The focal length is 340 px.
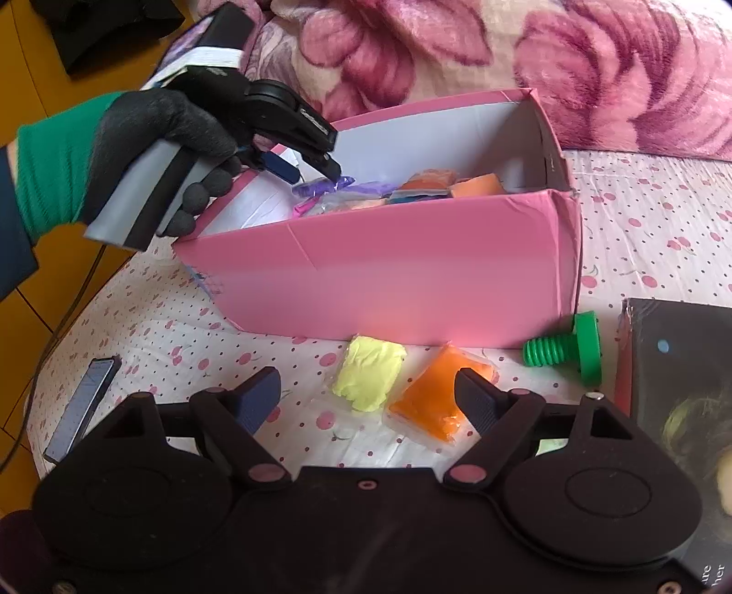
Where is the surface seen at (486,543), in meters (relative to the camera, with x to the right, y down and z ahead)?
(0.017, 0.036, 0.038)

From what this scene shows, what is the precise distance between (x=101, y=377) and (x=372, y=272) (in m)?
0.368

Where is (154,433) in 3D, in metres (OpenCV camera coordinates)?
(-0.048, 0.031, 0.061)

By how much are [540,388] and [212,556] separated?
0.590 ft

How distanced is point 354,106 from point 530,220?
1.410 feet

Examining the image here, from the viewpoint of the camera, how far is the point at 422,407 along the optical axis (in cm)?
17.4

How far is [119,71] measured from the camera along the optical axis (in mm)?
788

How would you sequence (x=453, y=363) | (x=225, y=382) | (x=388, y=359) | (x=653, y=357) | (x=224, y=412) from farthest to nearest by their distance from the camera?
(x=225, y=382) → (x=388, y=359) → (x=453, y=363) → (x=653, y=357) → (x=224, y=412)

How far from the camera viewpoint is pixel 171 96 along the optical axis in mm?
149

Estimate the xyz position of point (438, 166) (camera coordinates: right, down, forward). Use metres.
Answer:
(0.072, -0.133, 0.327)

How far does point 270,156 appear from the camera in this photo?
0.983 feet

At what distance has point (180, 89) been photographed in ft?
0.528

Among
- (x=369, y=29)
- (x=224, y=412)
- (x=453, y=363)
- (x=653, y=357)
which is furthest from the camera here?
(x=369, y=29)

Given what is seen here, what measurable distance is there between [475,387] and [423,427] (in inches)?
2.72

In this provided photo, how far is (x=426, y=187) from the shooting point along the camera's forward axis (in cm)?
26.3

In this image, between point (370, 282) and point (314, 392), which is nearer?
point (370, 282)

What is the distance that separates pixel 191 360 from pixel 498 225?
0.937ft

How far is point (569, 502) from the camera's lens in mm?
41

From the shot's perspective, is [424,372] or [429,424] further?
[424,372]

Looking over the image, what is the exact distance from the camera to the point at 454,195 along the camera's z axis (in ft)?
0.781

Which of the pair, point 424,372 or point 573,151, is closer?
point 424,372

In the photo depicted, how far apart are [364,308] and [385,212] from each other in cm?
7.4

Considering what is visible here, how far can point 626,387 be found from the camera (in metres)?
0.123
